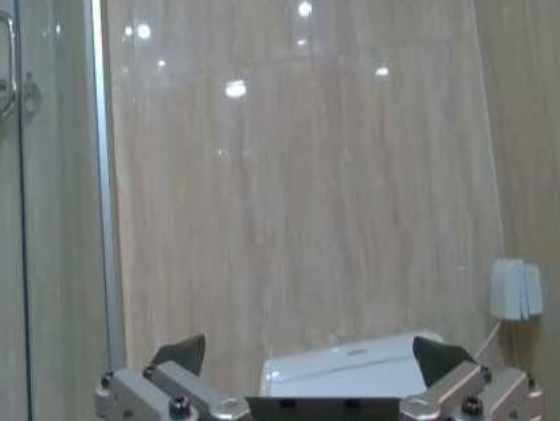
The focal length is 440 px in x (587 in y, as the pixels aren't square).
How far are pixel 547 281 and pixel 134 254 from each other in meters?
1.020

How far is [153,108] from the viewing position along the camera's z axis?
120.7cm

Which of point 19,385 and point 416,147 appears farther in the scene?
point 416,147

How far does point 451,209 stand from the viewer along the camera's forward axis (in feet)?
3.871

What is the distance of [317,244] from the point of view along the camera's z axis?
3.846 ft

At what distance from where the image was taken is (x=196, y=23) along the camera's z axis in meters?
1.230

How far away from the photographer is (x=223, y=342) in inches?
45.02

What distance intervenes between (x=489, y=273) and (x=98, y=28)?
1171 millimetres

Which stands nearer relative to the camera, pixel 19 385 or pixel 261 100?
pixel 19 385

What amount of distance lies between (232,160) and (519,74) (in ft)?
2.432

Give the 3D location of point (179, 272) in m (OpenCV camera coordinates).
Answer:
(-0.266, 0.121, 1.163)

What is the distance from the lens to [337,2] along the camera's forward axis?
1.238 meters

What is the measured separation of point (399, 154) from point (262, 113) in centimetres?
38.9

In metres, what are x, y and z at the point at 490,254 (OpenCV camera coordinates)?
(0.572, 0.089, 1.164)

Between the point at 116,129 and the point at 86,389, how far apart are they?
51.5cm

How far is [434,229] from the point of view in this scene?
117.5cm

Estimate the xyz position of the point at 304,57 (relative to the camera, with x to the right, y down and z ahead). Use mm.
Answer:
(70, -326, 1223)

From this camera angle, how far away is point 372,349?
0.915 metres

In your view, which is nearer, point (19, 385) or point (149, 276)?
point (19, 385)

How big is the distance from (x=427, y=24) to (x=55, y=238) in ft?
3.671

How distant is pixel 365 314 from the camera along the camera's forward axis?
1151mm
